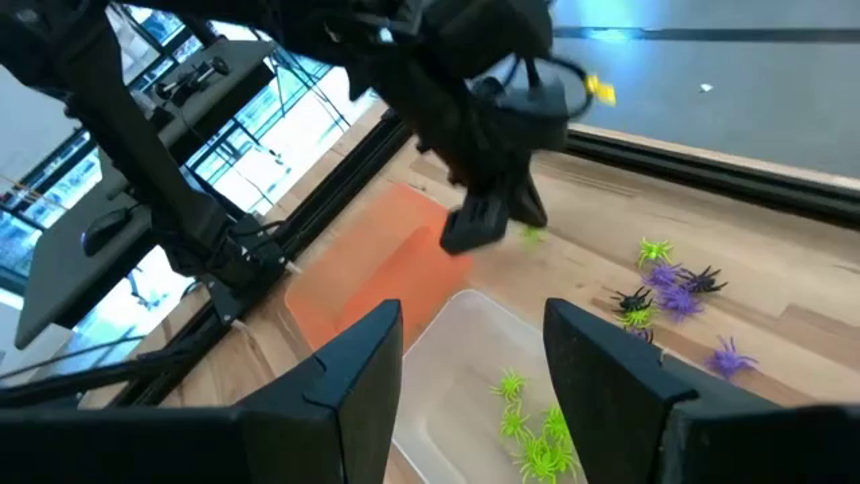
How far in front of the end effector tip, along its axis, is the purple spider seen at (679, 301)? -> Approximately 7.9 inches.
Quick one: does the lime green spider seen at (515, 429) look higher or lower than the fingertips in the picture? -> The lime green spider seen at (515, 429) is lower in the picture.
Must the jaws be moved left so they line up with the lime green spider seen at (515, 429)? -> no
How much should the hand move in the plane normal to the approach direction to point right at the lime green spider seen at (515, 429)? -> You'd move 1.9 inches right and 7.8 inches down.
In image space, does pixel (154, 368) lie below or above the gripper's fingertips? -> Pixel (154, 368) appears below the gripper's fingertips in the image.
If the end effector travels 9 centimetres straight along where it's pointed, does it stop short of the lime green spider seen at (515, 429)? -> yes
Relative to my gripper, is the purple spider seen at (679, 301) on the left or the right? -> Right, judging by the image.
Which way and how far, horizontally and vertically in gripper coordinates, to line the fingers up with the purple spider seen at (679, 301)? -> It's 6.8 inches right and 4.1 inches down.
